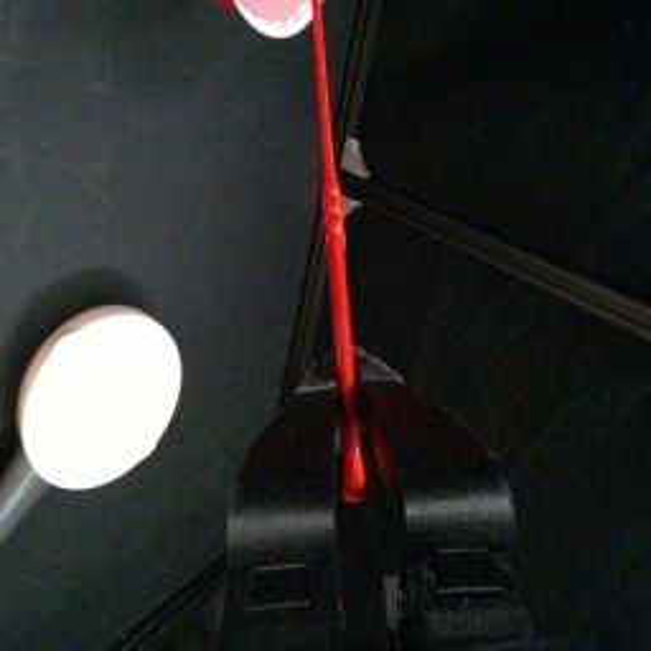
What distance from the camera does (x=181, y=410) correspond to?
41.9 cm

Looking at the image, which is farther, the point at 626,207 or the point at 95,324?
the point at 626,207

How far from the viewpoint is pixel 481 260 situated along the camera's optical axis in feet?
1.295

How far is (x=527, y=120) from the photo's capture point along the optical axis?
375 mm

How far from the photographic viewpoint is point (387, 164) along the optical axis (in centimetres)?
45.9

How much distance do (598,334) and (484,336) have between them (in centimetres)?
10.2

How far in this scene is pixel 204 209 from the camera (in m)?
0.362

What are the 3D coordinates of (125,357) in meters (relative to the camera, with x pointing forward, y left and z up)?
(0.316, 0.161, -0.020)

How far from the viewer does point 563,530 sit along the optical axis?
1.318ft

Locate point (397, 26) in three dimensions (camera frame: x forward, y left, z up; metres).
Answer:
(0.433, -0.077, 0.243)

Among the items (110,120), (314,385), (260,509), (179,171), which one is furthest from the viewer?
(179,171)

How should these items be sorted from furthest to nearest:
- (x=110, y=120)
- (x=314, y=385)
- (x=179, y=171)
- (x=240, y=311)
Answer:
(x=240, y=311)
(x=179, y=171)
(x=110, y=120)
(x=314, y=385)

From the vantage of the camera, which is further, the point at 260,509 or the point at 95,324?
the point at 95,324

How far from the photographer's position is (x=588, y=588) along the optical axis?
0.396 metres

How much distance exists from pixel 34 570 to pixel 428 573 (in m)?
0.392

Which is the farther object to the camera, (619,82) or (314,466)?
(619,82)

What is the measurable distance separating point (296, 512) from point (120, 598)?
46.4 cm

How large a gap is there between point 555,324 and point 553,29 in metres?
0.201

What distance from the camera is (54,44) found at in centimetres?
23.6

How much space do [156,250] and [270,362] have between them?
0.218 metres

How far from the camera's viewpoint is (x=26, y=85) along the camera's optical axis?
0.758ft

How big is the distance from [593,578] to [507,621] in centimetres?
43.0

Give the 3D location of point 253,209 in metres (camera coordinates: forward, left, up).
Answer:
(0.410, 0.076, 0.087)
